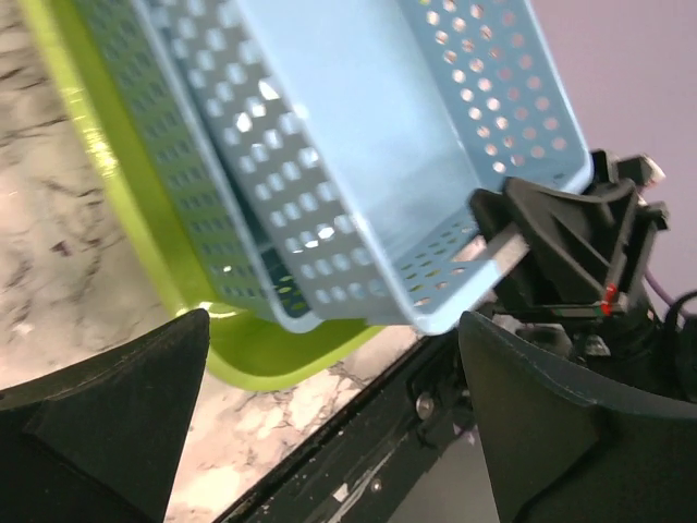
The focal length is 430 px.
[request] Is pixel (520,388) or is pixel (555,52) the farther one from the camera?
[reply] Pixel (555,52).
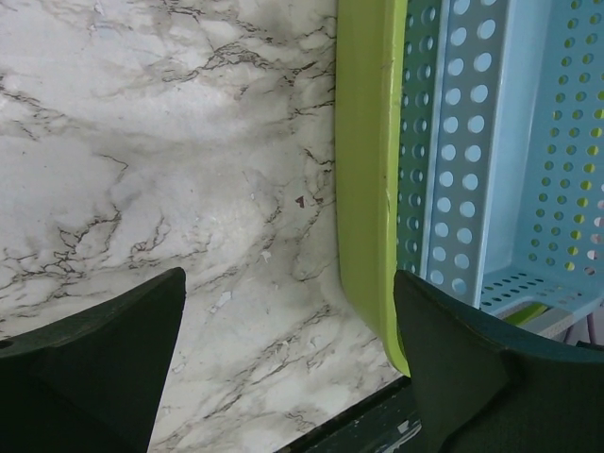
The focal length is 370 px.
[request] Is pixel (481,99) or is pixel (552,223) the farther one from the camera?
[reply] Pixel (552,223).
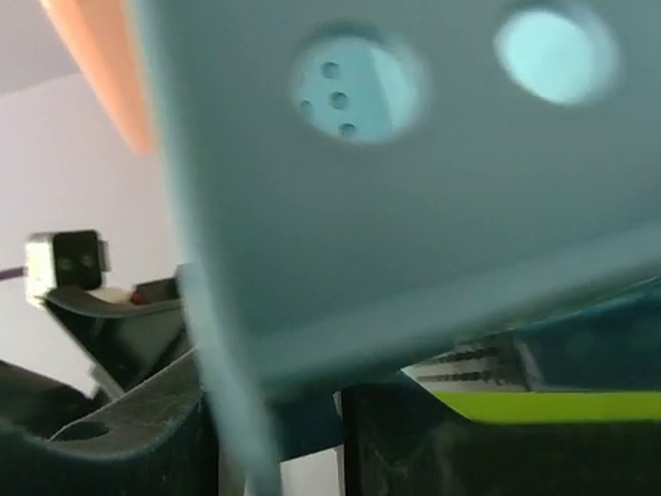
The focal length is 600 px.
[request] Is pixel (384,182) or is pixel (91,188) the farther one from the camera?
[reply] Pixel (91,188).
